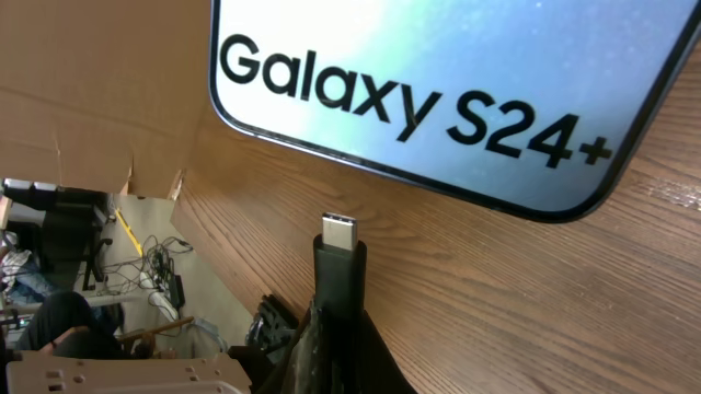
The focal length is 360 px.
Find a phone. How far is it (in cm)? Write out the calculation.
Pixel: (485, 100)
Edges: (217, 111), (655, 111)
Apparent size = 655 - 217 = 438 px
Real size ≈ 7.3 cm
Distance = focal length · real size / apparent size = 360 · 7.3 / 438 = 6.0 cm
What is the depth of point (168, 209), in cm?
273.1
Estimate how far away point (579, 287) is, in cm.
32.4
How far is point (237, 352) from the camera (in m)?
0.379
